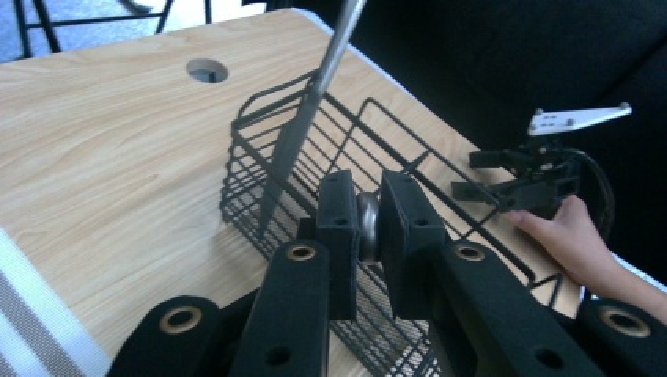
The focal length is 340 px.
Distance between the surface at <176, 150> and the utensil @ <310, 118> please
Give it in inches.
roughly 6.3 inches
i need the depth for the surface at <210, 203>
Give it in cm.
roughly 31.2 centimeters
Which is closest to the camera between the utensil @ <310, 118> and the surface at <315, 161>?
the utensil @ <310, 118>
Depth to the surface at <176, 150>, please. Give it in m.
roughly 0.335 meters
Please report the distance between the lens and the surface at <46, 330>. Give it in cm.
roughly 21.8 centimeters
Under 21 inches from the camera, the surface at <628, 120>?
no
